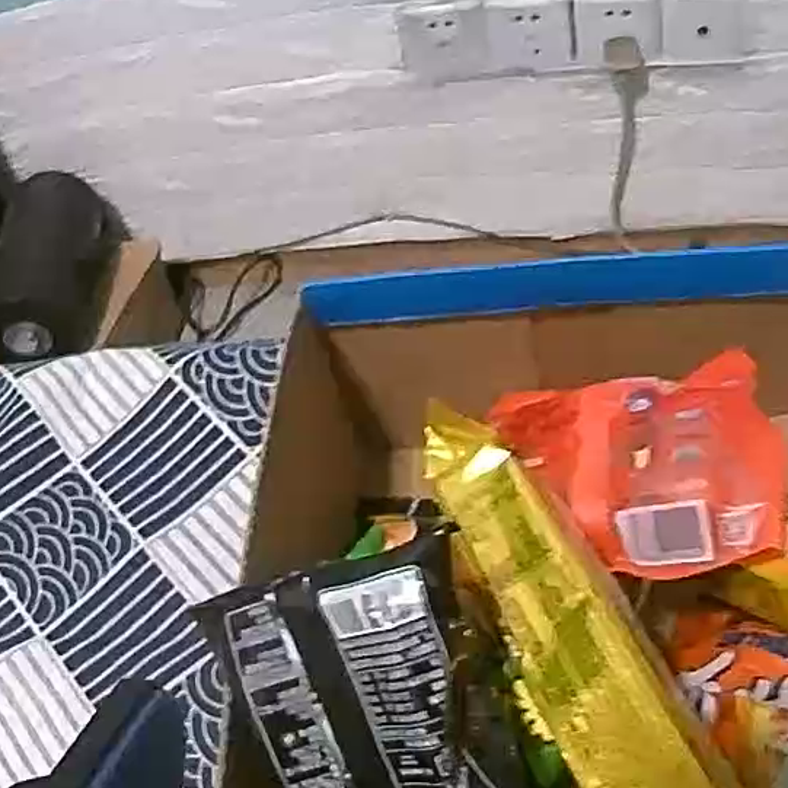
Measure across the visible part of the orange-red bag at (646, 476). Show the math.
Real span ≈ 7.2 cm
Edge pixels: (626, 379), (667, 578)
Apparent span = √((667 - 626)² + (578 - 379)²) = 203 px
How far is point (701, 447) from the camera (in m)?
0.29
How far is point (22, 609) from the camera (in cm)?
41.3
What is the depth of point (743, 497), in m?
0.28
